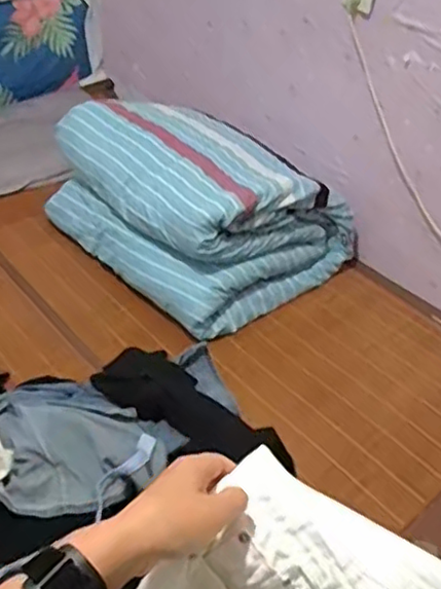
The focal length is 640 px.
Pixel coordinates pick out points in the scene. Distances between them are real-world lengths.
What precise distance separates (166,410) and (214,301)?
0.932ft

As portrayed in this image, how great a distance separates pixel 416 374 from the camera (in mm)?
1414

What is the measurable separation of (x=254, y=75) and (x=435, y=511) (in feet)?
4.355

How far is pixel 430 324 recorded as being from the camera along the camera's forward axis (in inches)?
61.69

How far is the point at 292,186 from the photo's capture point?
4.605ft

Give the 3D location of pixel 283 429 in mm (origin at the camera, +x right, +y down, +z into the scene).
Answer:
(125, 266, 1276)

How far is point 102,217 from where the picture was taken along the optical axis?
1.626m

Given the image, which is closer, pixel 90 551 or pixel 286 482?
pixel 90 551

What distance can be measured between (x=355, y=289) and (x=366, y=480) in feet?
1.848

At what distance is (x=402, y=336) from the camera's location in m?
1.510

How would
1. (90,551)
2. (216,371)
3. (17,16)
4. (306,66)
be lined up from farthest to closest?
1. (17,16)
2. (306,66)
3. (216,371)
4. (90,551)

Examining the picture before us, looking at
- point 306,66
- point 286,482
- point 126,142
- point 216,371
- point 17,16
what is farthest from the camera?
point 17,16

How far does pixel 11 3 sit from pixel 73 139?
77.7 centimetres

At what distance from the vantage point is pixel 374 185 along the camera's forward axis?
1614 millimetres

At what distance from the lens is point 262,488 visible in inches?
19.69

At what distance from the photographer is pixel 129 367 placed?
4.307ft

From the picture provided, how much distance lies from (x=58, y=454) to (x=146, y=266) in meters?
0.599

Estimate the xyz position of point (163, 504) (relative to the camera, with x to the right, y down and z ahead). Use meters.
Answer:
(-0.036, 0.136, 0.426)

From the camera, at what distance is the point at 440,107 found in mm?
1377

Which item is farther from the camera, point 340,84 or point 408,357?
point 340,84

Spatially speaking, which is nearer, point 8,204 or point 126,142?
point 126,142

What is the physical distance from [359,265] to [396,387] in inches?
17.43

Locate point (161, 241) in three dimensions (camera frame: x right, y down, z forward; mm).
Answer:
(-129, -119, 1419)
